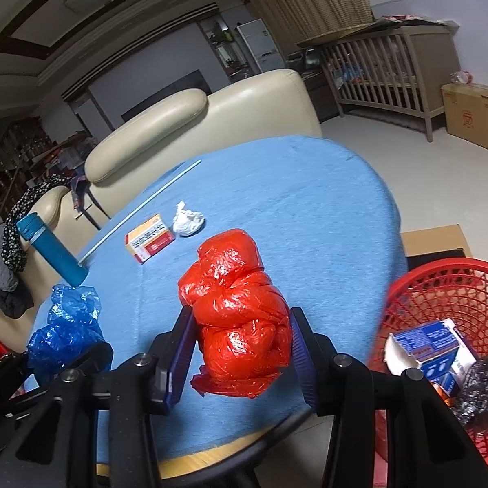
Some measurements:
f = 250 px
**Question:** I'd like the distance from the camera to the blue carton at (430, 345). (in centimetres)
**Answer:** 20.5

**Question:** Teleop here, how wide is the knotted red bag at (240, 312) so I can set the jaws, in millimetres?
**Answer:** 40

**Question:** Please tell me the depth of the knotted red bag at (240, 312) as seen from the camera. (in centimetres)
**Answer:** 9.9

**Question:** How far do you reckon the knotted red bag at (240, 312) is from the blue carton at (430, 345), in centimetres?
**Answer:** 25.7

